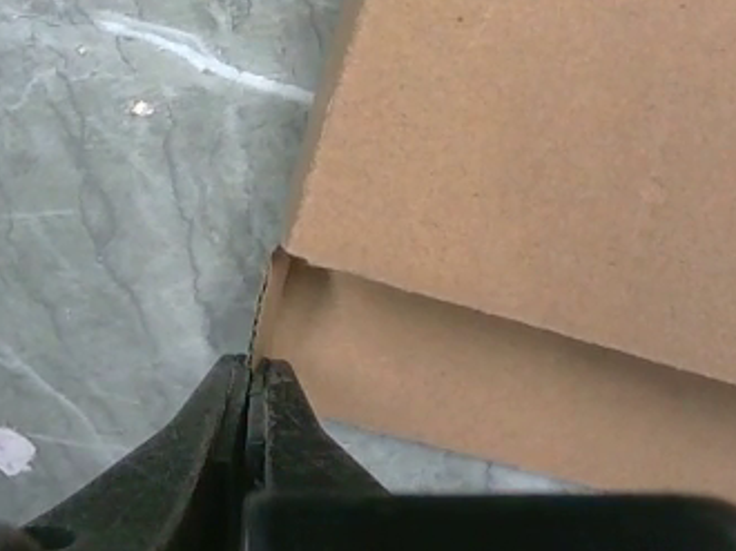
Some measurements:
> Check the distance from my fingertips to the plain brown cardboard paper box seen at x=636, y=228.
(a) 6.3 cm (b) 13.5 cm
a
